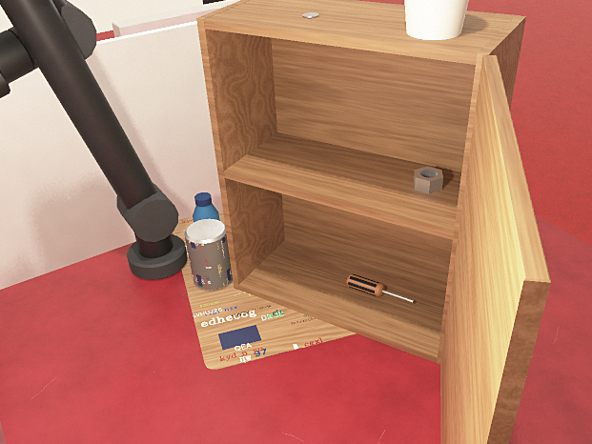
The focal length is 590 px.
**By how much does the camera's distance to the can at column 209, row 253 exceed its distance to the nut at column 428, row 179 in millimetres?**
roughly 178 mm

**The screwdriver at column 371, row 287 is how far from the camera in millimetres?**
roughly 995 mm

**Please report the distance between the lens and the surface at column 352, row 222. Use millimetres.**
roughly 1044 mm

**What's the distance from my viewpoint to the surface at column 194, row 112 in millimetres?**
roughly 1402 mm

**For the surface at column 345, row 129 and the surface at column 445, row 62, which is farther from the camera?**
the surface at column 345, row 129

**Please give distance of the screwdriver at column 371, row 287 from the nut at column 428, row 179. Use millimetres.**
roughly 244 mm

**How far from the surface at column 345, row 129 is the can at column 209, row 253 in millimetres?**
roughly 310 mm

